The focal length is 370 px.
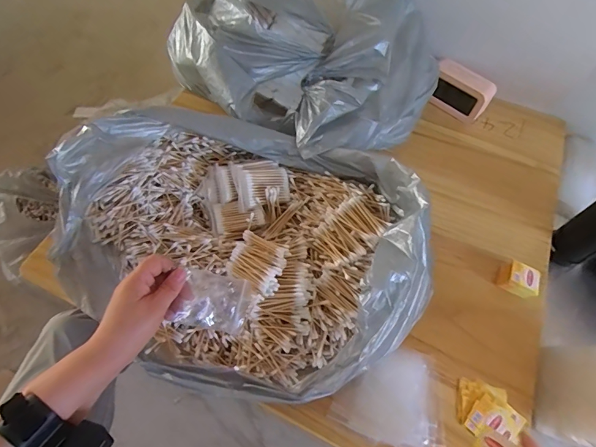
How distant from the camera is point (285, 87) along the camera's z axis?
2.255 ft

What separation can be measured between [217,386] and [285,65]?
0.520 m

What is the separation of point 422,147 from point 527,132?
236mm

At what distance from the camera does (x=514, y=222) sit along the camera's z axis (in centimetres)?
70.2

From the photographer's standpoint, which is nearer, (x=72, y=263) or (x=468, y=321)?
(x=72, y=263)

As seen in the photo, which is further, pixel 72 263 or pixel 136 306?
pixel 72 263

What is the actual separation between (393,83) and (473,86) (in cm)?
20.6

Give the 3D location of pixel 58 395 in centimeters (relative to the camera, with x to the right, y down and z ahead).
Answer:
(-22.2, 15.9, 33.3)

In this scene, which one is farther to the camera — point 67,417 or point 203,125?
point 203,125

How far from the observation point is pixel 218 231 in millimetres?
555

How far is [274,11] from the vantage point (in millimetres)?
685

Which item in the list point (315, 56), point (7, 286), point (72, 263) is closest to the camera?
point (72, 263)

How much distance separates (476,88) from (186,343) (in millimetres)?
696

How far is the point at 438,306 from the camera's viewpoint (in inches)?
23.77

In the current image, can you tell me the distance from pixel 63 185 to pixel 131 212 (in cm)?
9.8

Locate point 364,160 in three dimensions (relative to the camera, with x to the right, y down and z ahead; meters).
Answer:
(0.095, -0.092, 0.547)

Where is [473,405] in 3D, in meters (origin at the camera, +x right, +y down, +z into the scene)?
(0.234, 0.244, 0.518)

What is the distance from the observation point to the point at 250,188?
1.804ft

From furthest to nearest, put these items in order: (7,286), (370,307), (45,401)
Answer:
1. (7,286)
2. (370,307)
3. (45,401)

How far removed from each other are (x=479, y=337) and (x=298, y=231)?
313 millimetres

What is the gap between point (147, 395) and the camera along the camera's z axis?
3.011ft

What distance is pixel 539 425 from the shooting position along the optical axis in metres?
0.546

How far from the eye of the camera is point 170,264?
16.65 inches
